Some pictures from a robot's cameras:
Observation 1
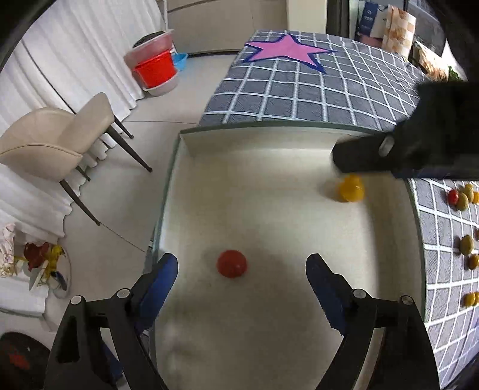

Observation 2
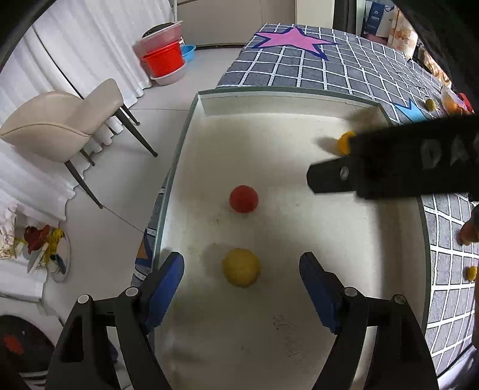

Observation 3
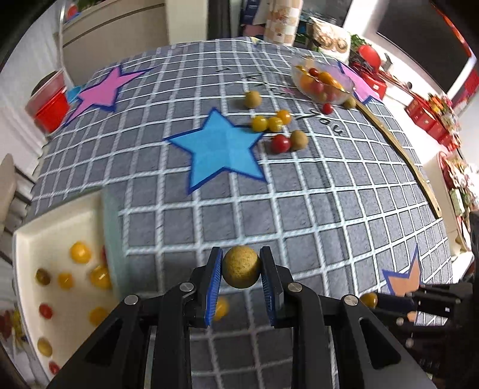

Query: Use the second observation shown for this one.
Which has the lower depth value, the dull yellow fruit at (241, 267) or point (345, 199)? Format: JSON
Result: {"value": "dull yellow fruit at (241, 267)"}
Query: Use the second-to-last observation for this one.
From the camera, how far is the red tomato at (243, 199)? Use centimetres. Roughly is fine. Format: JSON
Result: {"value_cm": 13}
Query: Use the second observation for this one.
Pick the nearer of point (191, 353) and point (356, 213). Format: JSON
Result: {"value": "point (191, 353)"}
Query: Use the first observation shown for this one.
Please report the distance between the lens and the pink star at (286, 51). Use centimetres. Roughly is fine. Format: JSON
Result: {"value_cm": 27}
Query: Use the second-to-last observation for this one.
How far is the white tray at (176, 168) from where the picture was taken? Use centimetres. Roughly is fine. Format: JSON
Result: {"value_cm": 14}
